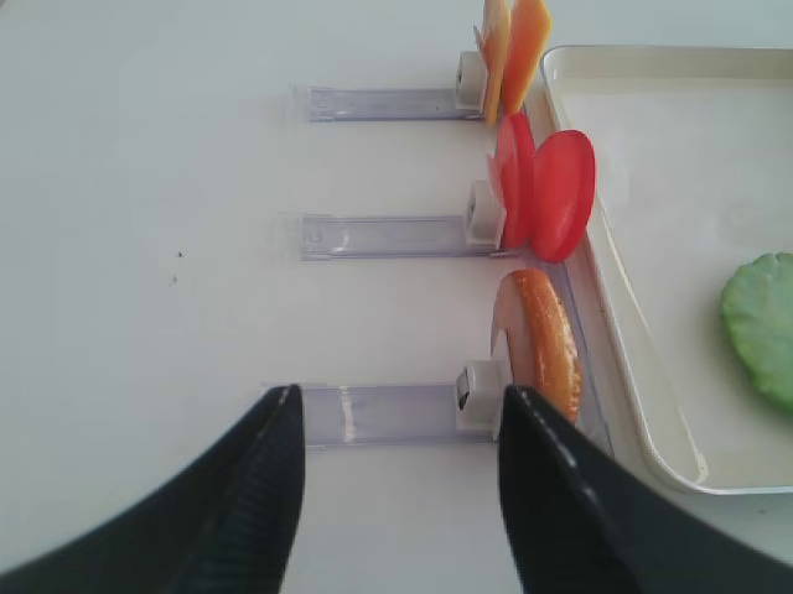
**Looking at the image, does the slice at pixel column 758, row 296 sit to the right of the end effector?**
yes

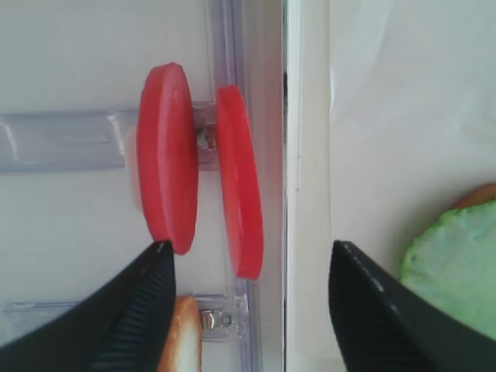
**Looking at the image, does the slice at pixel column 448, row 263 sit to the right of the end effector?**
yes

